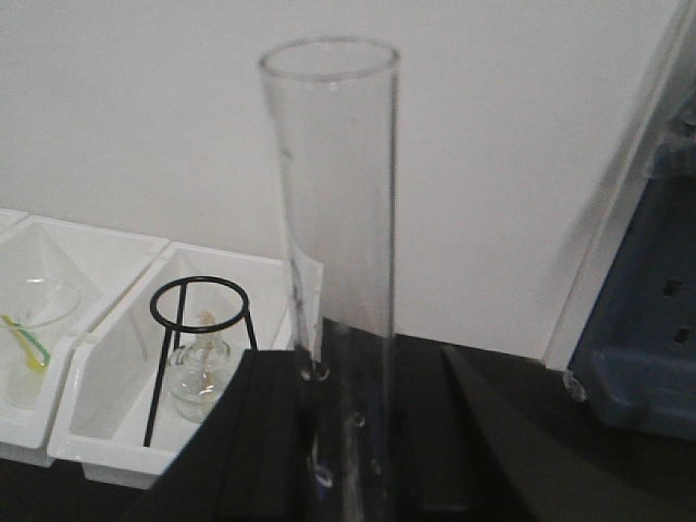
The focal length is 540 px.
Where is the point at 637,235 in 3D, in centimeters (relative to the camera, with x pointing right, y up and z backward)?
(29.3, 0.9, -54.6)

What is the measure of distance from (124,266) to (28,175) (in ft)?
0.57

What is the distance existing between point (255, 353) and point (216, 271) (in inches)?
18.98

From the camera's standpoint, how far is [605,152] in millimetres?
537

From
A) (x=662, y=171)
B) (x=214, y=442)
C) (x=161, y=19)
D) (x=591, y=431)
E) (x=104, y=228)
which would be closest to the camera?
(x=214, y=442)

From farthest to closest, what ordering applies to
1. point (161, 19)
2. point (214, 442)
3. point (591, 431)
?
point (591, 431) > point (161, 19) > point (214, 442)

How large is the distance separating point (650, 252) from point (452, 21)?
30.3 centimetres

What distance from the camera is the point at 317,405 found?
0.10 metres

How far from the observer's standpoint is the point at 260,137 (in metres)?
0.58

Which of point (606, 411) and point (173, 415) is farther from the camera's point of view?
point (606, 411)

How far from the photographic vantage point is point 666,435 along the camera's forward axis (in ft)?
1.78

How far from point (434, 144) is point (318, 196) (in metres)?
0.48

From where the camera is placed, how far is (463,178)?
56.7 centimetres

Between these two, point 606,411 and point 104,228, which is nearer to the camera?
point 606,411

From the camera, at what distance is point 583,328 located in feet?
2.03

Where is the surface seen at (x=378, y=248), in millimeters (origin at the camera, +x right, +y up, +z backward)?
(6, -1, -96)

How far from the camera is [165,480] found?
2.94 inches

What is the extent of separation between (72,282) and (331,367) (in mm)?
585

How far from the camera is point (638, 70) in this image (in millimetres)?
499

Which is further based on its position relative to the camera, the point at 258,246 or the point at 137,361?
the point at 258,246

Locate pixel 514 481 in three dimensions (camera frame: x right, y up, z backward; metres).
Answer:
(0.021, -0.030, -0.068)

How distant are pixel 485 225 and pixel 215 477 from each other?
0.54 metres

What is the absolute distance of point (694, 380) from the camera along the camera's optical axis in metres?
0.59
